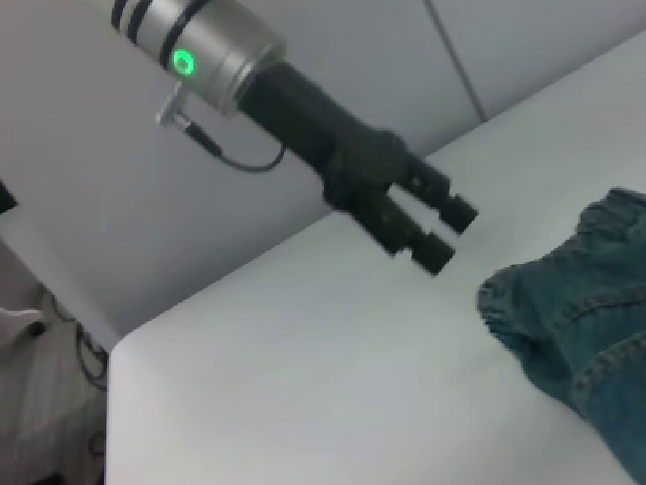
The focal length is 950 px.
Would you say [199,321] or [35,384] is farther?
[35,384]

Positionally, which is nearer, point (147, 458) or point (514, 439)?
point (514, 439)

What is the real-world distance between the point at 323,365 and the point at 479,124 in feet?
1.08

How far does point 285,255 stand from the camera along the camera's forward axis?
855 mm

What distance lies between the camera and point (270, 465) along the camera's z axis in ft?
1.95

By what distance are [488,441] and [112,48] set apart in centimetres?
46.2

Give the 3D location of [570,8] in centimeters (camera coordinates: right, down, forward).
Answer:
(22.4, -21.1, 85.1)

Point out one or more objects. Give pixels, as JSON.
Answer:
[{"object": "waist", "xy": [539, 288]}]

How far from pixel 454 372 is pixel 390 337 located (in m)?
0.08

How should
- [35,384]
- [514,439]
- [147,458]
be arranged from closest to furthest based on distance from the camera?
[514,439]
[147,458]
[35,384]

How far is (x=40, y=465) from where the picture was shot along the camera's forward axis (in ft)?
7.30

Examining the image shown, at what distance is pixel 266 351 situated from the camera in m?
0.72

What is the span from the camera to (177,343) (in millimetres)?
813

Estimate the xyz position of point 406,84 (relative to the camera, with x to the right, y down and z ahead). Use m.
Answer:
(0.075, -0.141, 0.849)

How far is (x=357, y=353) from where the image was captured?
2.133 ft

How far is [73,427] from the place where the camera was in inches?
90.48

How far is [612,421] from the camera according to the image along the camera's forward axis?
0.43m

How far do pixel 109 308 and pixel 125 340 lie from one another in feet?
0.12
